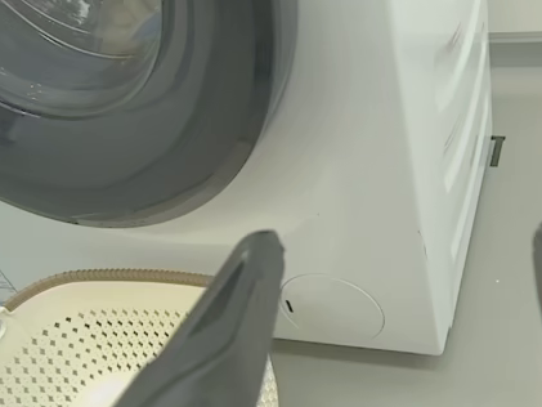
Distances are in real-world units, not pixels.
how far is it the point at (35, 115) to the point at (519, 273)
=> around 53.8 cm
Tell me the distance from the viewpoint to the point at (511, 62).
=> around 112.9 cm
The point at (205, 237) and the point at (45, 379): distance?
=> around 24.3 cm
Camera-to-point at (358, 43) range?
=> around 43.6 cm
